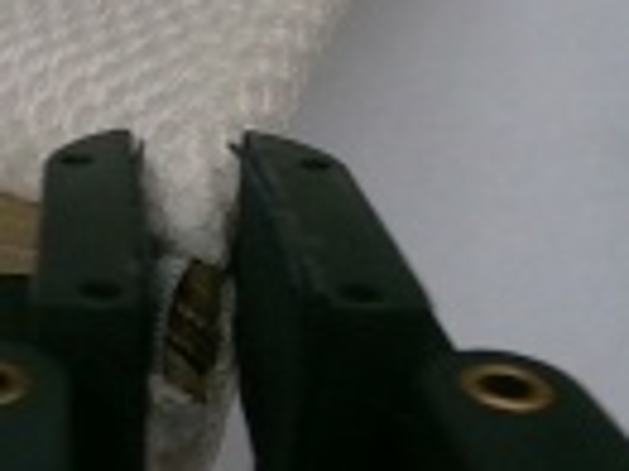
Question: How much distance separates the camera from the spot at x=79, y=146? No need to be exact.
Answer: 99 mm

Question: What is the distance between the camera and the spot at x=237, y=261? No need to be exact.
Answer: 99 mm

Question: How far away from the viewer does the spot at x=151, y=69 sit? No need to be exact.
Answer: 118 mm

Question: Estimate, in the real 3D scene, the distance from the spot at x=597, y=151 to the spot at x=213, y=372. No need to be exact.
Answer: 120 mm

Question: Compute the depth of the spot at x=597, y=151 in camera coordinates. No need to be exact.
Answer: 201 mm

